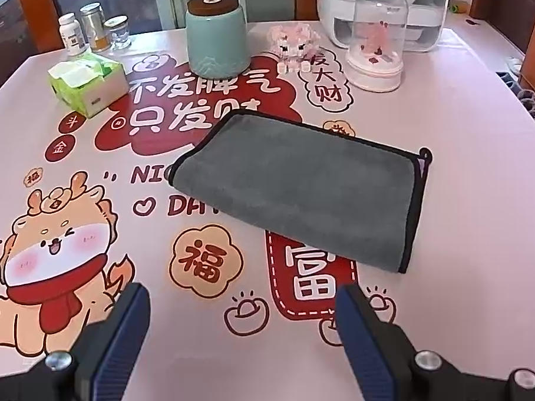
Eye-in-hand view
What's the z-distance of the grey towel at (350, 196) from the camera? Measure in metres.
0.419 m

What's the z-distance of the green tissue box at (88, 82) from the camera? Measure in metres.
0.548 m

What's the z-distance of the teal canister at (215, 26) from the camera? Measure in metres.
0.541 m

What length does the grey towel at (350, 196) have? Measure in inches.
12.1 in

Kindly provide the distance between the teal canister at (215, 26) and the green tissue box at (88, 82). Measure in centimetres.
23.3 cm

